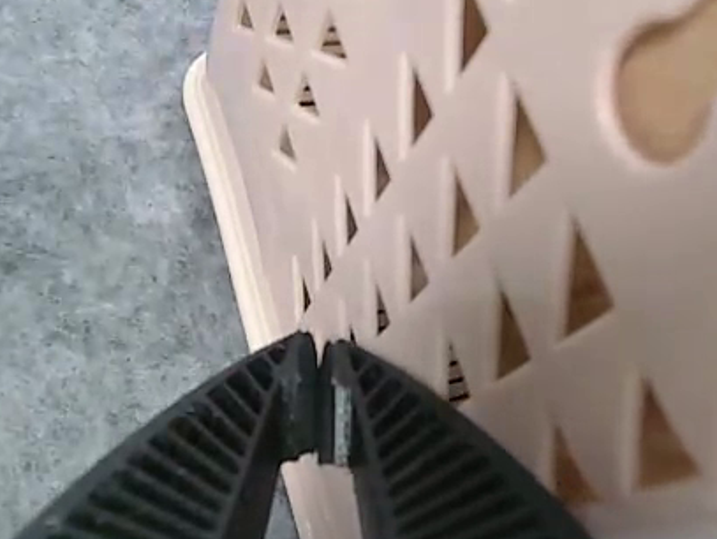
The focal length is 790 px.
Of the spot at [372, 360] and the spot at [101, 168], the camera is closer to the spot at [372, 360].
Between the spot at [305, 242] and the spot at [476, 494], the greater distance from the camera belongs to the spot at [305, 242].
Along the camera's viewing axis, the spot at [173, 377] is 178 millimeters out.
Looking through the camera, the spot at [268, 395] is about 118 millimeters away.
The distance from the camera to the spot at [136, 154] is 197 millimeters.
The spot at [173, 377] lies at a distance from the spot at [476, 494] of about 100 millimeters.
